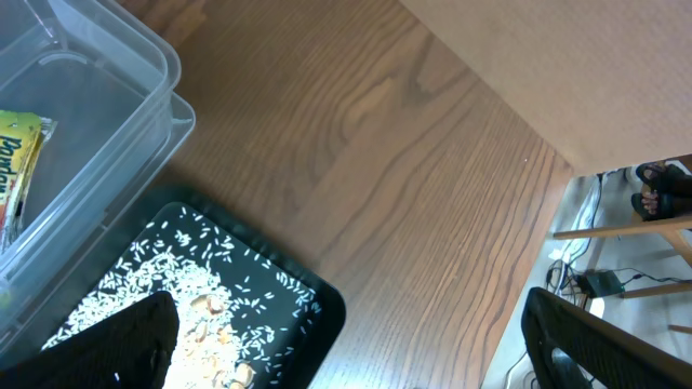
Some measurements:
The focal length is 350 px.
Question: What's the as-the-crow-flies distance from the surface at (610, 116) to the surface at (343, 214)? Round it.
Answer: Measured point to point, the surface at (610, 116) and the surface at (343, 214) are 12in apart.

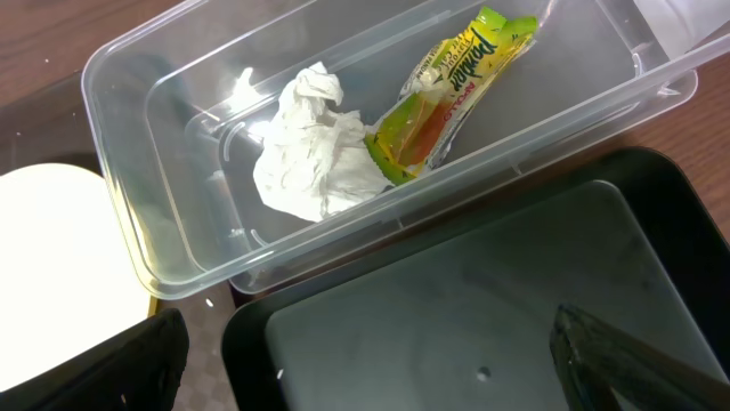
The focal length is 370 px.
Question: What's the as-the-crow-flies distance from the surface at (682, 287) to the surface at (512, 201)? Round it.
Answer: Measured point to point, the surface at (682, 287) and the surface at (512, 201) are 4in apart.

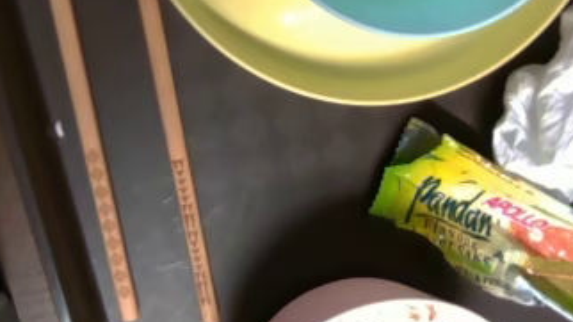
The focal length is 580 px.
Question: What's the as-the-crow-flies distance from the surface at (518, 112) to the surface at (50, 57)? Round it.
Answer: Measured point to point, the surface at (518, 112) and the surface at (50, 57) are 7in apart.

